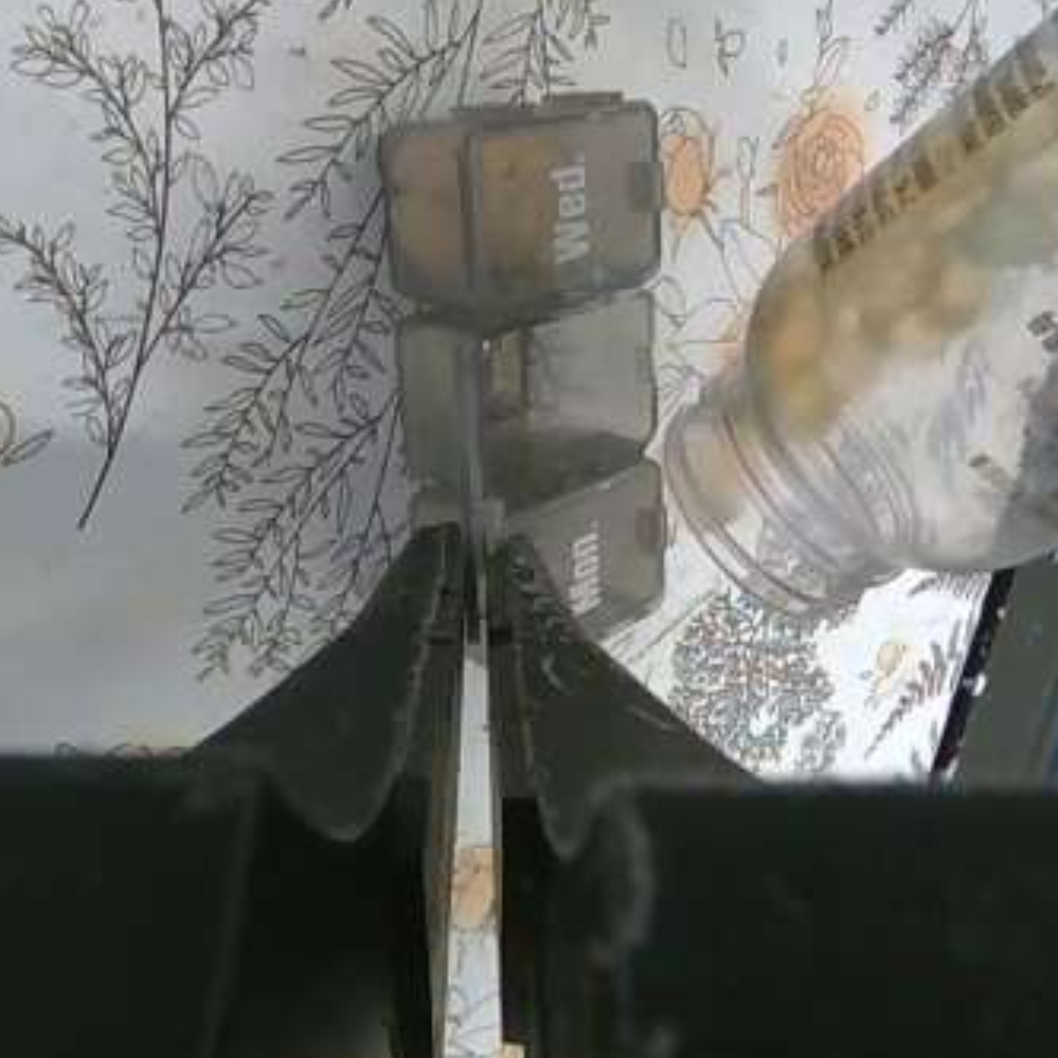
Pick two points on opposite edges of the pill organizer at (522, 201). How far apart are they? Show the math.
Actual size ≈ 3.9 cm
Edge pixels: (389, 225), (658, 194)
Size in pixels = √((658 − 389)² + (225 − 194)²) = 271 px
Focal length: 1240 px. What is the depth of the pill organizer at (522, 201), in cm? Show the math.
Distance from the camera = focal length × actual size ÷ size in pixels = 1240 × 3.9 ÷ 271 = 17.8 cm
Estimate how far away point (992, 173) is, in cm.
13.1
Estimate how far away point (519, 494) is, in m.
0.17
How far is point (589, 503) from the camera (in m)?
0.18
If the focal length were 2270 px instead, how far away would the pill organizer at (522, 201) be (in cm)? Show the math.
Distance from the camera = focal length × actual size ÷ size in pixels = 2270 × 3.9 ÷ 271 = 32.7 cm
